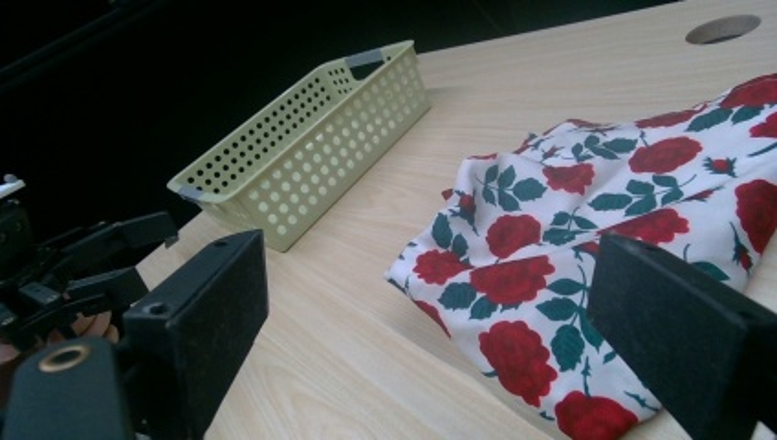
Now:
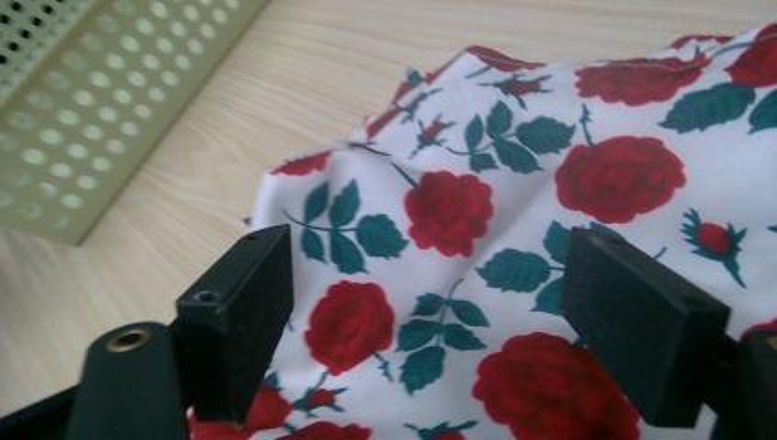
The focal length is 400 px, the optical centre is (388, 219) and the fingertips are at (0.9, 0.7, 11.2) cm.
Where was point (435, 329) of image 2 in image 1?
[564, 233]
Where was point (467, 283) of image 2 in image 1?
[582, 209]
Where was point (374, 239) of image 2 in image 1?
[525, 190]
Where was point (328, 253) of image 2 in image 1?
[497, 201]
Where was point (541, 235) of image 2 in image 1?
[624, 185]
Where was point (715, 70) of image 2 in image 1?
[712, 106]
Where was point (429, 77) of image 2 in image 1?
[544, 133]
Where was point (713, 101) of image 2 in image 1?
[712, 116]
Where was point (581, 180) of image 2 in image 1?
[644, 160]
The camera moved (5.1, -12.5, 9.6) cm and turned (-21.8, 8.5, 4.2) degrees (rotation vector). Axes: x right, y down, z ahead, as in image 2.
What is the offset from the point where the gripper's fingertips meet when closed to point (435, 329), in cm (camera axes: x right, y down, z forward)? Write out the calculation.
Same point in image 1: (564, 233)
Lens distortion: small
With the camera's turn undone = (564, 233) rotated by (21.8, -8.5, -4.2) degrees = (500, 67)
Parallax in y = 67 - 329 = -262 px
Pixels from centre = 67 - 219 = -152 px
Depth = (focal length * move down - pixels from centre * move ahead) / parallax = (400 * (-12.5) - (-152) * 9.6) / (-262) = (-5000 - (-1459.2)) / (-262) = -3540.8 / (-262) = 13.5 cm
Right of the camera = (x - centre x) * depth / focal length = (435 - 388) * 13.5 / 400 = 1.6 cm
Down from the camera = (y - centre y) * depth / focal length = (329 - 219) * 13.5 / 400 = 3.7 cm
Offset = (right, down, depth) - fingertips = (1.6, 3.7, 13.5) - (0.9, 0.7, 11.2) = (0.7, 3.0, 2.3) cm
Would the fingertips close on that exact spot? no
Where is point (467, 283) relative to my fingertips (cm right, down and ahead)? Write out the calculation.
Same point in image 1: (582, 209)
Lens distortion: small
With the camera's turn undone = (582, 209) rotated by (21.8, -8.5, -4.2) degrees = (520, 40)
Parallax in y = 40 - 283 = -243 px
Pixels from centre = 40 - 219 = -179 px
Depth = (focal length * move down - pixels from centre * move ahead) / parallax = (400 * (-12.5) - (-179) * 9.6) / (-243) = (-5000 - (-1718.4)) / (-243) = -3281.6 / (-243) = 13.5 cm
Right of the camera = (x - centre x) * depth / focal length = (467 - 388) * 13.5 / 400 = 2.7 cm
Down from the camera = (y - centre y) * depth / focal length = (283 - 219) * 13.5 / 400 = 2.2 cm
Offset = (right, down, depth) - fingertips = (2.7, 2.2, 13.5) - (0.9, 0.7, 11.2) = (1.8, 1.5, 2.3) cm
Would the fingertips close on that exact spot? no
